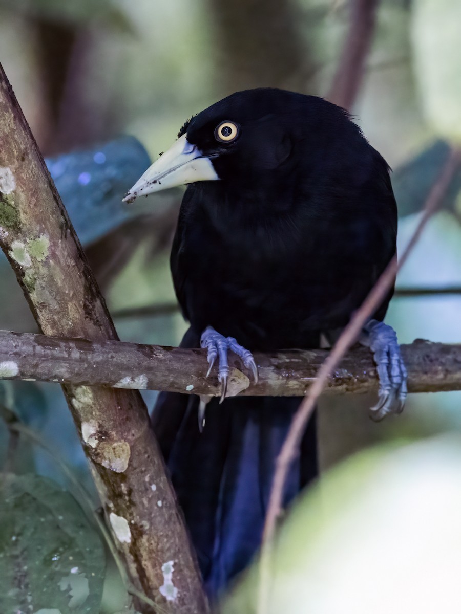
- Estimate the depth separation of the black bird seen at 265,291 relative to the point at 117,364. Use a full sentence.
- From the camera, the black bird seen at 265,291 is more distant than the point at 117,364 by 6cm.
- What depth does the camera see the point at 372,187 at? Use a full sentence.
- The estimated depth of the point at 372,187 from the camera is 38cm.
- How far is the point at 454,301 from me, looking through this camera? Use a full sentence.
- The image puts the point at 454,301 at a depth of 47cm.
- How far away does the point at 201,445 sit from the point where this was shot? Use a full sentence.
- The point at 201,445 appears at a camera distance of 42cm.
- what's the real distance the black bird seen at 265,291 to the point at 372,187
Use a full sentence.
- As the crow flies, the black bird seen at 265,291 to the point at 372,187 is 6cm.
